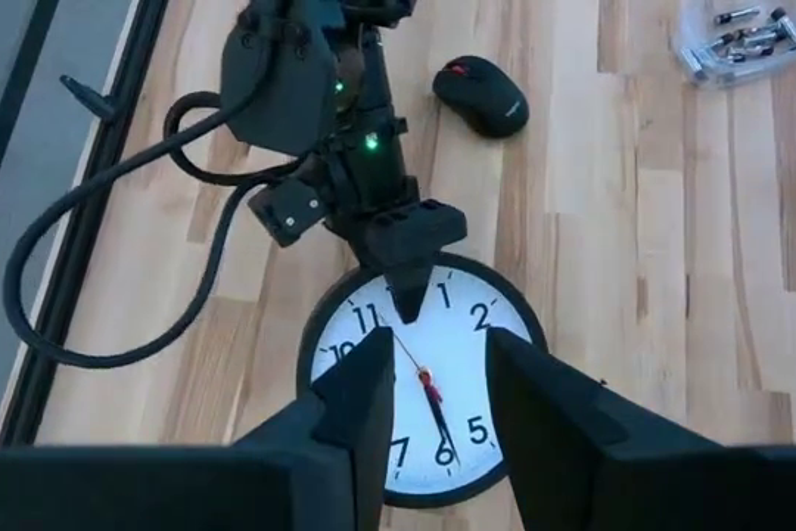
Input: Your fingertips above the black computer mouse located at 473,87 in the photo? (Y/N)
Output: N
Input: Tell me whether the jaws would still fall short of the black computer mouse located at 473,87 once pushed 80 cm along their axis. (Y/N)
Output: N
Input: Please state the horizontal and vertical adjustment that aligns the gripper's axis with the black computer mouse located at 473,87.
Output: 6.2 cm right; 6.5 cm up
